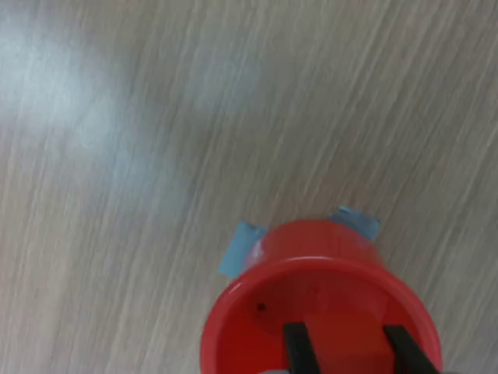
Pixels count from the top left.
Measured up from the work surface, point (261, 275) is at 7.2 cm.
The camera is 24.3 cm above the work surface.
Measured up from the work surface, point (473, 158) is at 0.0 cm.
